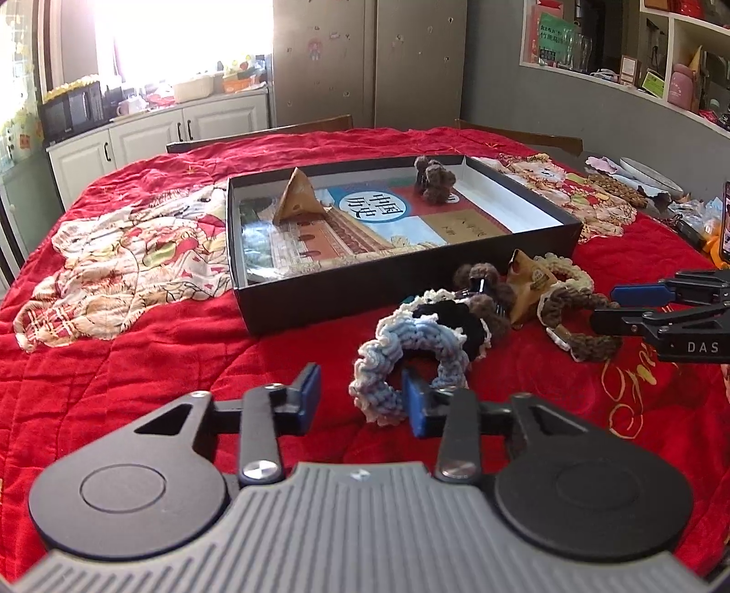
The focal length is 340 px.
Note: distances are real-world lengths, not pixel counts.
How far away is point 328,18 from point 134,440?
1.554 meters

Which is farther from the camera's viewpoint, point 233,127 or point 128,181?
point 233,127

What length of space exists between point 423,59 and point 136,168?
1.358 meters

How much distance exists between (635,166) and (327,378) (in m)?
1.003

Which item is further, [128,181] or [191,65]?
[191,65]

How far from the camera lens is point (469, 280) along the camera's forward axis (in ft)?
0.711

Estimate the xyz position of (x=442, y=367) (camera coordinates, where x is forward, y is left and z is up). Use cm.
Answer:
(15.3, -3.8, -3.6)

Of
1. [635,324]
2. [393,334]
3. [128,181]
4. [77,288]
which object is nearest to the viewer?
[393,334]

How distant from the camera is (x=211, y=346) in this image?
0.209m

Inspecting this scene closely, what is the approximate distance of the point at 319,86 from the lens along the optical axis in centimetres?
126.8

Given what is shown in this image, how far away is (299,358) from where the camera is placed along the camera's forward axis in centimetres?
20.6

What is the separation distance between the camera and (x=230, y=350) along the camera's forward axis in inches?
8.20

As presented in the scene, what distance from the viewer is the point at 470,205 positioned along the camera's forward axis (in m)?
0.376

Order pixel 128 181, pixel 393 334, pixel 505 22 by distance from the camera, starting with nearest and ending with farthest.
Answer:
pixel 393 334 → pixel 128 181 → pixel 505 22

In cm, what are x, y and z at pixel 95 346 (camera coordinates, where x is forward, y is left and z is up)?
(20.0, 20.6, -4.3)

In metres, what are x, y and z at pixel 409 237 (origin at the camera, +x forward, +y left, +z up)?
(0.314, -0.045, 0.050)

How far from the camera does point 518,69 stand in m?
1.132

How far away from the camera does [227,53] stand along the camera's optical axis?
160.5 cm

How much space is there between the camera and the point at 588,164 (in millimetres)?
694

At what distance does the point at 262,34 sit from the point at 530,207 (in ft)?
6.958

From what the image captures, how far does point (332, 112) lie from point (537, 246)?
134.8 centimetres

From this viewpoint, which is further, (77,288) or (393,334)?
(77,288)
